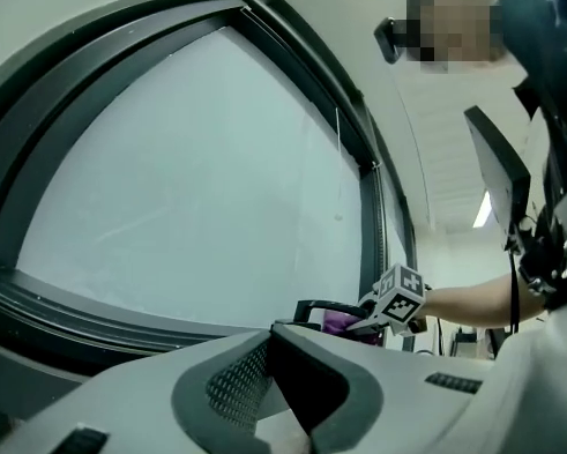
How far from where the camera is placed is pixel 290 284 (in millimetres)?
335

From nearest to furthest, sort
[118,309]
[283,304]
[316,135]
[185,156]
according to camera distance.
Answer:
[118,309] → [185,156] → [283,304] → [316,135]

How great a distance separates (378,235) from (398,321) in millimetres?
449

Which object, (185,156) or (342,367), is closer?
(342,367)

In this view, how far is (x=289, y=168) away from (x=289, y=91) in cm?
30.5

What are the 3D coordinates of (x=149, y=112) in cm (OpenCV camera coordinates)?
(-18.6, -17.1, 18.9)

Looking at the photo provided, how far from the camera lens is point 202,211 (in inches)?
9.10

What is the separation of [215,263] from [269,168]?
222mm

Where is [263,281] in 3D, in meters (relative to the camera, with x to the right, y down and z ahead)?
(-0.033, 0.093, 0.288)

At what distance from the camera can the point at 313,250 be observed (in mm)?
415

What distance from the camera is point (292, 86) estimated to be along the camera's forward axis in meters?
0.518

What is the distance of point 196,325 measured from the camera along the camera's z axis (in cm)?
18.8

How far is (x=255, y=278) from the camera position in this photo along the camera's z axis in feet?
0.908

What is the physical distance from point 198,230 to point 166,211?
4.8 cm

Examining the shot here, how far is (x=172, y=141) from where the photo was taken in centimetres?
21.2

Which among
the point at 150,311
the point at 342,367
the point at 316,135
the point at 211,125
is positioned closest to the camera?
the point at 342,367

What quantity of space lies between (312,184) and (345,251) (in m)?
0.244

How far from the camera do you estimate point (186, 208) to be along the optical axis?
21.4 cm

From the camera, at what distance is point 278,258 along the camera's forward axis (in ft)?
1.066

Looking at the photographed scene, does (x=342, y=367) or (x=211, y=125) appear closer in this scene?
(x=342, y=367)

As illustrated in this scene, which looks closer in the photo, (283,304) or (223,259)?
(223,259)

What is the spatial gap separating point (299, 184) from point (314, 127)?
0.278 metres

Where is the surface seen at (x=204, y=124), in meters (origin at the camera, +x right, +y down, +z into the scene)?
(-0.127, -0.175, 0.256)
